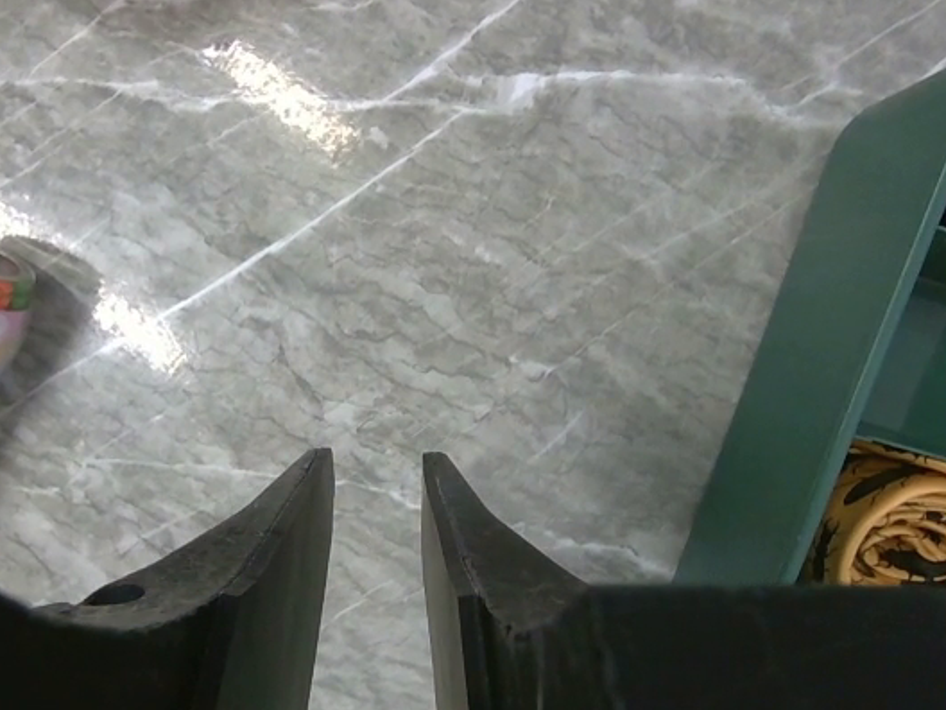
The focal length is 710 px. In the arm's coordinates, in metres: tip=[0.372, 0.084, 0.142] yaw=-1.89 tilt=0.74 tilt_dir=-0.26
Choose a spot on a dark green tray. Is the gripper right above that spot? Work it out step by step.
Dark green tray: pixel (857, 361)
Going straight down, the gripper lands at: (406, 382)
Offset right in the picture ≈ 0.128 m
Offset up in the picture ≈ 0.018 m
Picture right, in the arm's axes = (cos(yaw), sin(yaw)) = (cos(-1.89), sin(-1.89)) = (-0.314, -0.949)
Picture up, in the arm's axes = (-sin(yaw), cos(yaw)) = (0.949, -0.314)
Move = offset right * picture right + offset up * picture up = 0.128 * (-0.314, -0.949) + 0.018 * (0.949, -0.314) = (-0.023, -0.127) m
Goal = tip + move = (0.372, 0.084) + (-0.023, -0.127) = (0.349, -0.043) m
Length of the move = sqrt((-0.023)^2 + (-0.127)^2) = 0.129 m
Lined up (within 0.02 m)? 0.129 >= 0.02, so no
